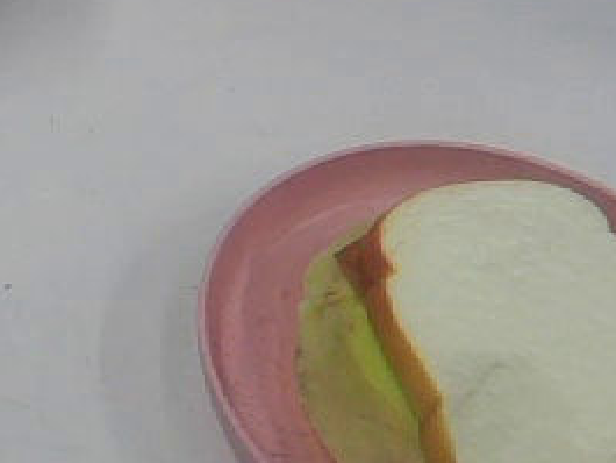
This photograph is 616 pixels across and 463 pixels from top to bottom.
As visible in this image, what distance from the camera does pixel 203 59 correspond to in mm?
567

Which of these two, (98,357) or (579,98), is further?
(579,98)

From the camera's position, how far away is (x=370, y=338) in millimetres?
422

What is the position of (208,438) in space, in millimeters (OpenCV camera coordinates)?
(-36, 75, 418)

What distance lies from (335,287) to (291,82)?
15.3 cm

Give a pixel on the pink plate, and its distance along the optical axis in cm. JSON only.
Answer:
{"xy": [247, 322], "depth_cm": 44.2}

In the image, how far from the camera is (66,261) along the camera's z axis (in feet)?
1.520

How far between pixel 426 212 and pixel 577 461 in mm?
111

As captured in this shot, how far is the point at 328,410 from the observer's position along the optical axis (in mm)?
413

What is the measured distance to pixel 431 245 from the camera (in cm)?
43.2

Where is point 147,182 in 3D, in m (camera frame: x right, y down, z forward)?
(-0.069, -0.022, 0.502)

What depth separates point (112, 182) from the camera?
0.499 metres

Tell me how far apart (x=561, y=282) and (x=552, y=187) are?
0.165 feet

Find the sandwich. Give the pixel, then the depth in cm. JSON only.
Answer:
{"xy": [538, 368], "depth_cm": 40.0}

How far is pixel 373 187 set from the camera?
0.495m

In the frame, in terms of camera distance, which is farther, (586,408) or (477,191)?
(477,191)

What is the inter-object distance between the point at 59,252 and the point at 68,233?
11 mm

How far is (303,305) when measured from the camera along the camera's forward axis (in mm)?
445
